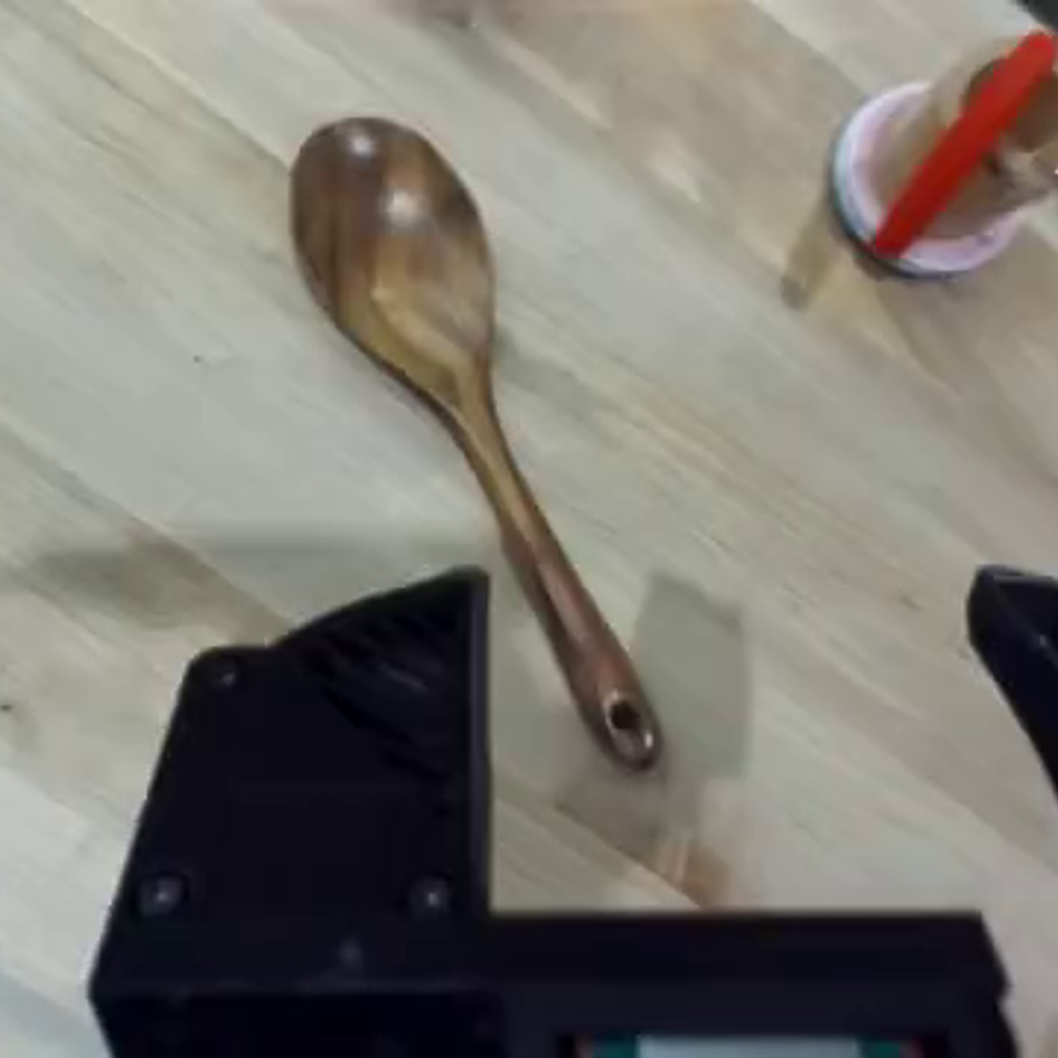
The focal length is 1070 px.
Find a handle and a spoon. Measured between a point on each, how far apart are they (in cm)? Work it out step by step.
Handle: at (595, 662), depth ≈ 38.3 cm
Spoon: at (386, 218), depth ≈ 38.9 cm
Offset across the image ≈ 17.7 cm
Depth offset = 38.9 − 38.3 = 0.6 cm
Distance = √(offset across the image² + depth offset²) = √(17.7² + 0.6²) = 17.7 cm
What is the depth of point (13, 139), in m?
0.378
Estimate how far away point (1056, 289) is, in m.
0.470
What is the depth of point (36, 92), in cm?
38.2
